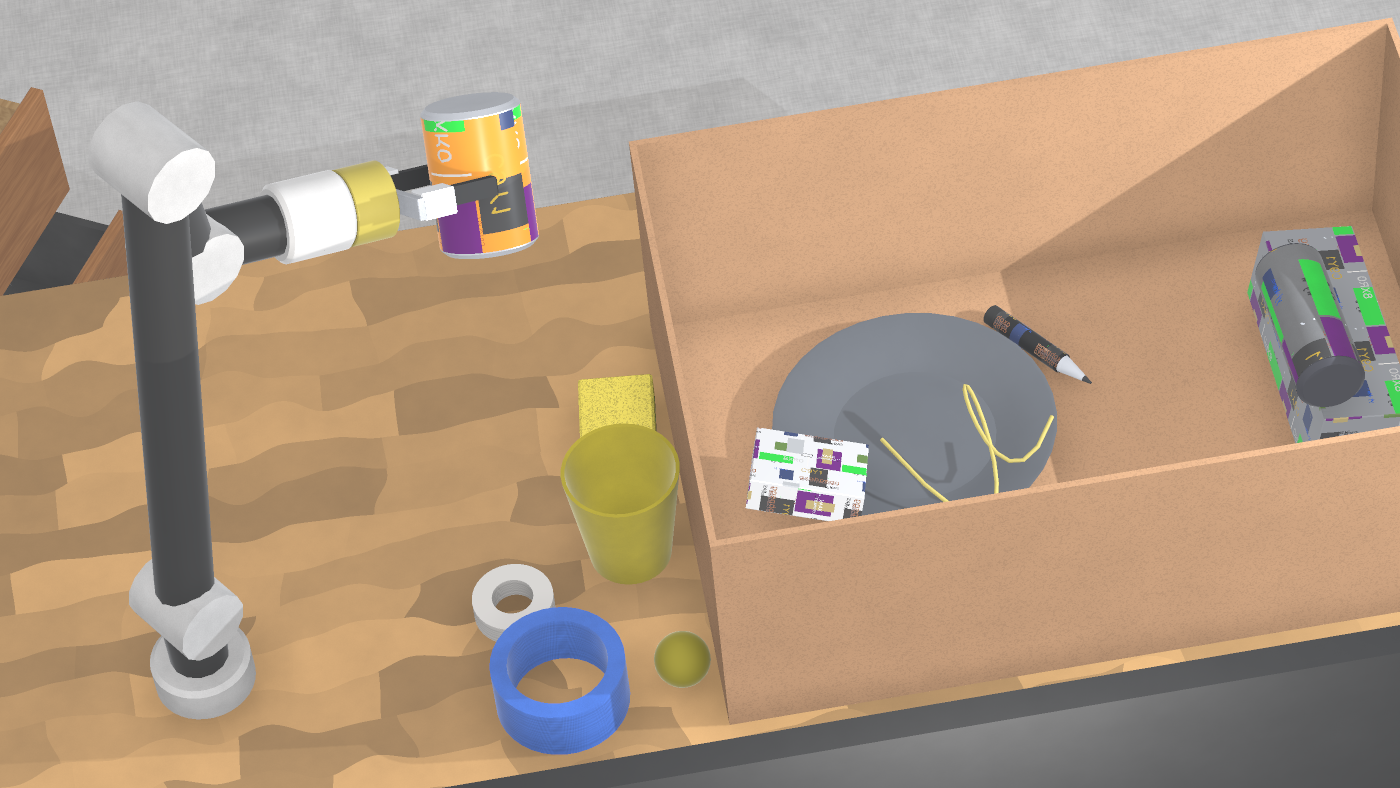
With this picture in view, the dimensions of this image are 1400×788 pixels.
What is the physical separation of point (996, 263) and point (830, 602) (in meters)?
0.458

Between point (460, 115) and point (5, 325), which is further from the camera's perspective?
point (5, 325)

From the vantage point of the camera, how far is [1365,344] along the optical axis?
3.276 meters

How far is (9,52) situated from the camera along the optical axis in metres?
4.833

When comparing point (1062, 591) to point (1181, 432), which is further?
point (1181, 432)

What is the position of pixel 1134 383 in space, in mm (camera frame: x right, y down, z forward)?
(344, -8, 3362)

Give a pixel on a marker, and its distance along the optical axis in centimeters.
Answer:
(1032, 343), 337.5 centimeters

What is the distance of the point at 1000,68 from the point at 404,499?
1.547 meters

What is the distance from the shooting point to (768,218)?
3353 mm

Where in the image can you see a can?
[475, 153]

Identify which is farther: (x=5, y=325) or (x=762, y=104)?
(x=762, y=104)

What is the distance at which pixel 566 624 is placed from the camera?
10.497ft

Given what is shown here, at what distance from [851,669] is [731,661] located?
0.095 meters

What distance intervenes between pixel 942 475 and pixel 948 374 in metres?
0.102

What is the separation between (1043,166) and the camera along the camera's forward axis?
11.014 feet

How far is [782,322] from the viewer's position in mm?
3427

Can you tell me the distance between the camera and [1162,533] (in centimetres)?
308.6

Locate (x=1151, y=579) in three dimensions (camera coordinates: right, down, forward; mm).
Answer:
(332, 136, 3127)

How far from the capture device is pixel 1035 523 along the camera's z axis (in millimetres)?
3053
